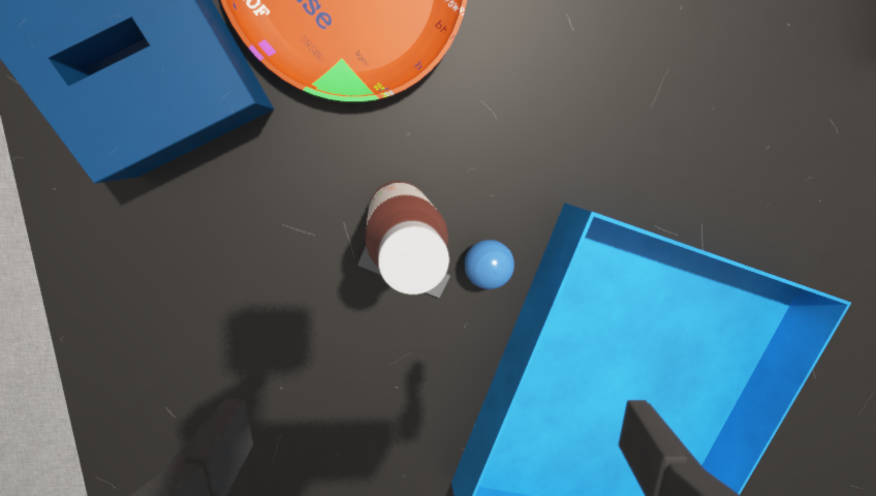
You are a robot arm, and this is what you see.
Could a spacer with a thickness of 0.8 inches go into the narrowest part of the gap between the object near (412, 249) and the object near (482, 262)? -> Yes.
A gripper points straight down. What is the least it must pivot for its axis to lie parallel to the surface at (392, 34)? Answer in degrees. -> 90
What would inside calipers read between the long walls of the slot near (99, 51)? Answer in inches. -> 0.6
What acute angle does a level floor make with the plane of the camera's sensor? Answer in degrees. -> 17
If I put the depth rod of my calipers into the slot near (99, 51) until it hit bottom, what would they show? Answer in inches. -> 1.1
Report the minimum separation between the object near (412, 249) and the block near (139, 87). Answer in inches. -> 3.4
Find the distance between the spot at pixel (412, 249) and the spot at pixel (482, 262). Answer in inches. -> 4.7
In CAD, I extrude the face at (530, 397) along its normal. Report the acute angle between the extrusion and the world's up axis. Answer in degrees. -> 0
